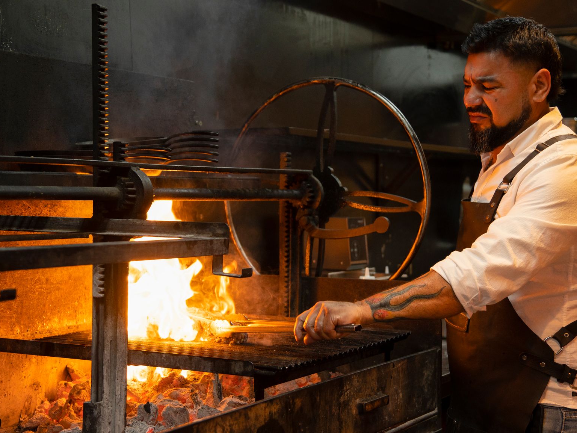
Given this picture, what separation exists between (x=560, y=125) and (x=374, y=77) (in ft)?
8.40

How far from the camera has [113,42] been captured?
2.53 metres

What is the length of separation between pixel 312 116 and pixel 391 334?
5.76 ft

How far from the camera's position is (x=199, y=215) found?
2.70 m

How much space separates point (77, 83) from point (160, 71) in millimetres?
567

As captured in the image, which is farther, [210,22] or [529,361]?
[210,22]

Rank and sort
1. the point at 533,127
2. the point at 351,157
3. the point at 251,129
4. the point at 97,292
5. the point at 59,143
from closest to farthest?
the point at 97,292 < the point at 533,127 < the point at 59,143 < the point at 251,129 < the point at 351,157

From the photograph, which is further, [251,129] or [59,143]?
[251,129]

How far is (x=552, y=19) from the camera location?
3595 millimetres

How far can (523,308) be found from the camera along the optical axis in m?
1.60

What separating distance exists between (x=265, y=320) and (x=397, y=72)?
2.52 metres

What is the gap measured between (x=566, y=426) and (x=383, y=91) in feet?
9.77

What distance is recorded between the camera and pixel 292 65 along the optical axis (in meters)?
3.51

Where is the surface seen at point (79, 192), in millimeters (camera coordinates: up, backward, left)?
(45, -1321, 388)

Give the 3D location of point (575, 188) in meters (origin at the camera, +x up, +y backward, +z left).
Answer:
(0.06, -1.44, -0.58)

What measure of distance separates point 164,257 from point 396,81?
351 cm

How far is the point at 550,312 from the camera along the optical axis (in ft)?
5.13

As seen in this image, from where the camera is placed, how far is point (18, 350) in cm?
186

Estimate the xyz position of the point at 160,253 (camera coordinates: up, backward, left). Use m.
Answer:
(-0.06, -1.12, 0.20)

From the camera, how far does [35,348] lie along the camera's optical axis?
1.82 meters

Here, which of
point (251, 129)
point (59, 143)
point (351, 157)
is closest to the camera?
point (59, 143)

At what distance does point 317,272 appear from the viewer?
2636mm

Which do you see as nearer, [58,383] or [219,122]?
[58,383]
